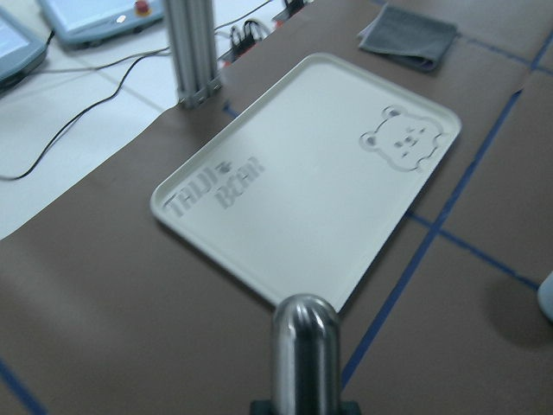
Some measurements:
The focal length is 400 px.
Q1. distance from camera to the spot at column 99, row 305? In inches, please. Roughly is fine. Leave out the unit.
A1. 16

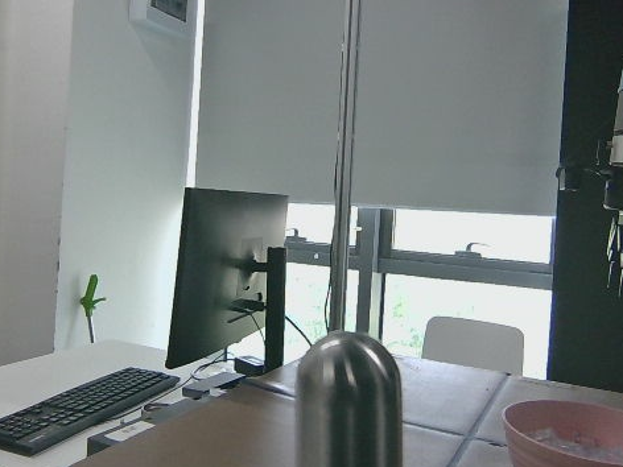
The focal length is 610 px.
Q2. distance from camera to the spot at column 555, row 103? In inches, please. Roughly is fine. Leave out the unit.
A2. 95

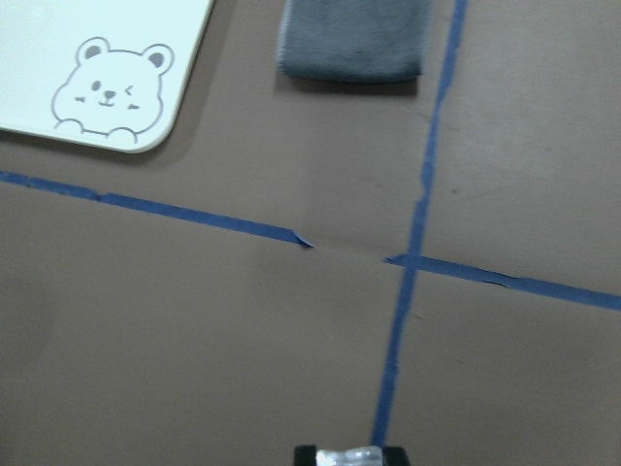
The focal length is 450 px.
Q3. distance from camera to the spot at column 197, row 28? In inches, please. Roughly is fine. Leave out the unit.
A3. 16

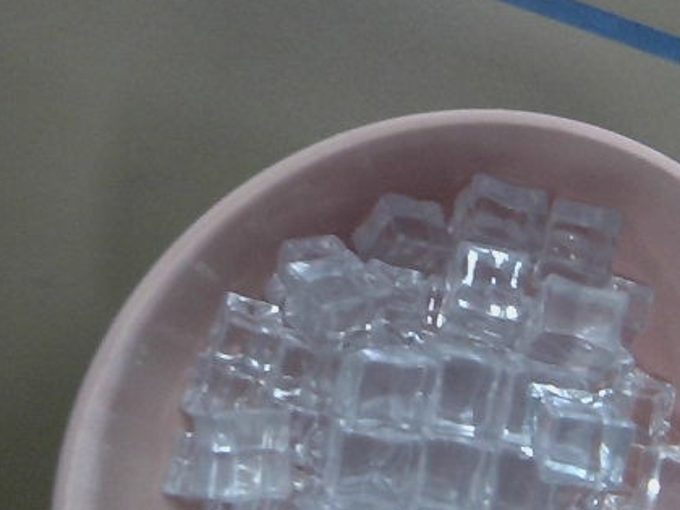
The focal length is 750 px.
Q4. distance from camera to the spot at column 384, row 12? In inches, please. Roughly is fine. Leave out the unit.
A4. 11

